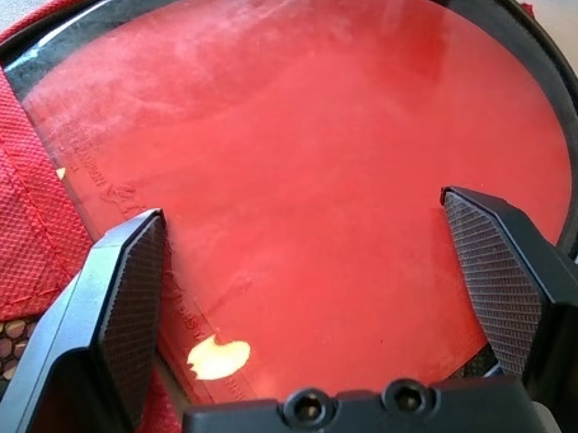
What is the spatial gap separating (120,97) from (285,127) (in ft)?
0.16

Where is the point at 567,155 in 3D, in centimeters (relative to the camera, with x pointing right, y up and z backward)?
(8.3, 1.8, -14.6)

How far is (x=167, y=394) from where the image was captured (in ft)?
0.37

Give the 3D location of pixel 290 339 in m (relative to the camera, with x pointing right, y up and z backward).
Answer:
(0.000, -0.029, -0.121)

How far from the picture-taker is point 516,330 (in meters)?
0.10

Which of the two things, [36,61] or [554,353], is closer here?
[554,353]

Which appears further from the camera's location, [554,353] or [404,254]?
[404,254]

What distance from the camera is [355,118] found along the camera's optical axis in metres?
0.15

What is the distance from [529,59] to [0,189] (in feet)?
0.53

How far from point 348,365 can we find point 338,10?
11.2 cm

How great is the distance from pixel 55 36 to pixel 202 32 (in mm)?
44

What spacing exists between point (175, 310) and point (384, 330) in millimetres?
50

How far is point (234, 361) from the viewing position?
0.12m

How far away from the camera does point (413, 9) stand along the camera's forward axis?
0.16 m

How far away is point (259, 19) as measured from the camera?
16.0 cm

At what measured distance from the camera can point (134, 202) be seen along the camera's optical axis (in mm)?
130

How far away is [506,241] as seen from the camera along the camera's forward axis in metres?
0.10

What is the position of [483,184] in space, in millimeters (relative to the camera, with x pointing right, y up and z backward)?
(55, 9, -140)

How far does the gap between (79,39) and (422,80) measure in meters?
0.10

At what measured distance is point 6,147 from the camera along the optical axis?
0.13 meters
